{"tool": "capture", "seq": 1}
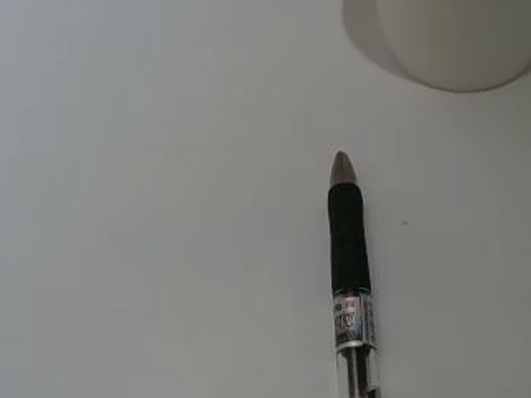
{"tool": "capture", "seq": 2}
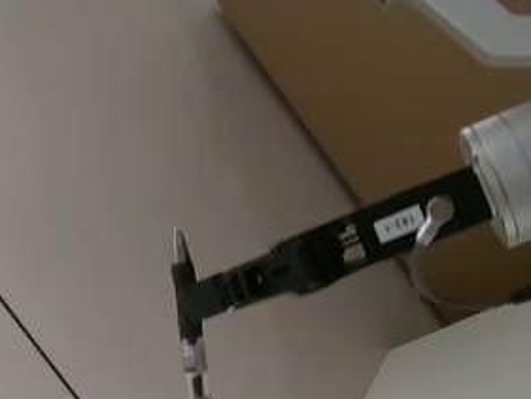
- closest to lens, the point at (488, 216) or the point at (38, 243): The point at (488, 216).
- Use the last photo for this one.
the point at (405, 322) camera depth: 102.4 cm.
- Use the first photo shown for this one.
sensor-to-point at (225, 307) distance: 18.1 cm.
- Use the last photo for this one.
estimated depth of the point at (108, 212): 72.7 cm.
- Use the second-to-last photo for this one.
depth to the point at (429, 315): 17.4 cm.
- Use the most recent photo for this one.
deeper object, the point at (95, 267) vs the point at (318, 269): The point at (95, 267).
